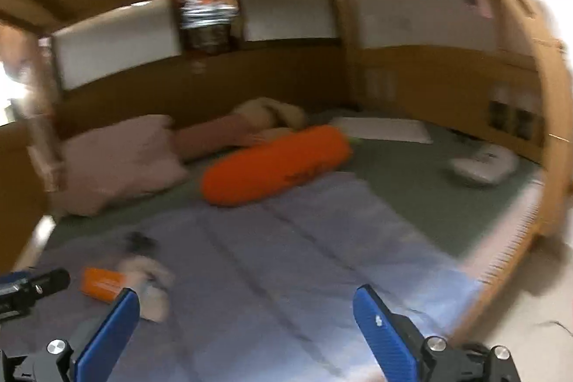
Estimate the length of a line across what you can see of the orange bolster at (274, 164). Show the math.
True size ≈ 13.8 cm
Edge pixels: (267, 143), (283, 190)
Apparent size = sqrt((283 - 267)^2 + (190 - 143)^2) = 50 px
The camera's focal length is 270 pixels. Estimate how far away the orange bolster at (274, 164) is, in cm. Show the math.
Distance = focal length * true size / apparent size = 270 * 13.8 / 50 = 74.5 cm
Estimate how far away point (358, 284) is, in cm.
41.0
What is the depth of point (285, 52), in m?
1.417
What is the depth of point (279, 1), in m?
1.294
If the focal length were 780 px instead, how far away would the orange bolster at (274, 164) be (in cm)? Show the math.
Distance = focal length * true size / apparent size = 780 * 13.8 / 50 = 215.3 cm
